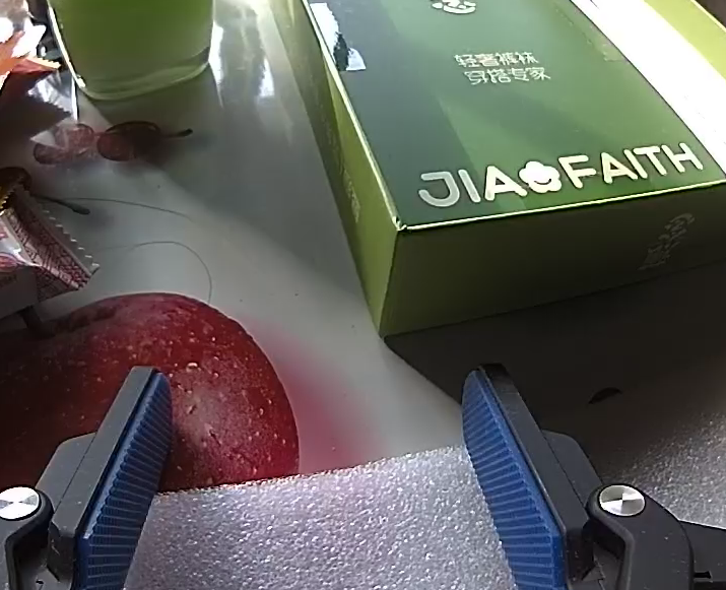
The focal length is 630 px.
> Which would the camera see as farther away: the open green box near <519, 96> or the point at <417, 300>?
The open green box near <519, 96>
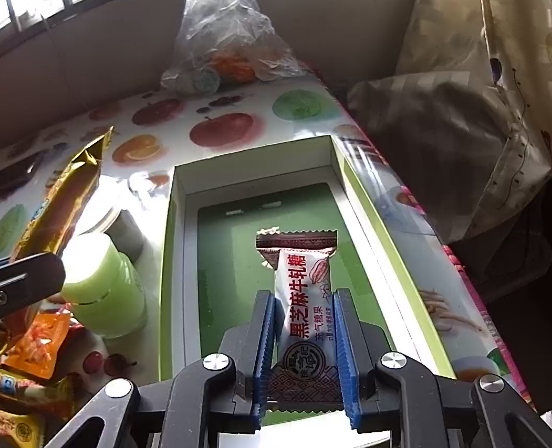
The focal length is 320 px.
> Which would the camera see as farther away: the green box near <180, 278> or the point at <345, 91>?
The point at <345, 91>
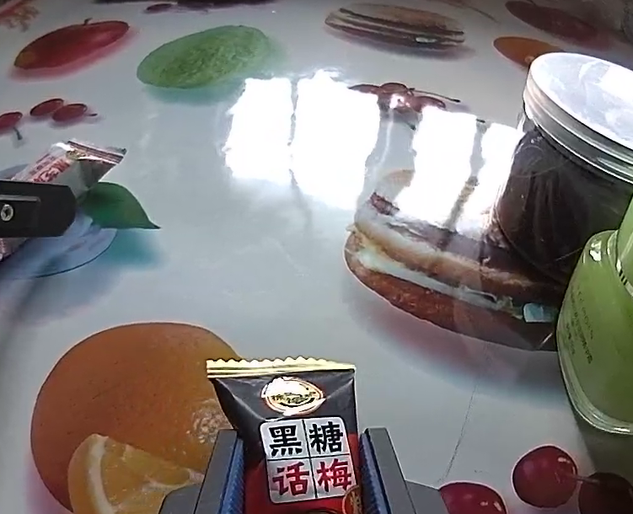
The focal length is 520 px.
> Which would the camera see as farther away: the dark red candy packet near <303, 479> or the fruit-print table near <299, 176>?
The fruit-print table
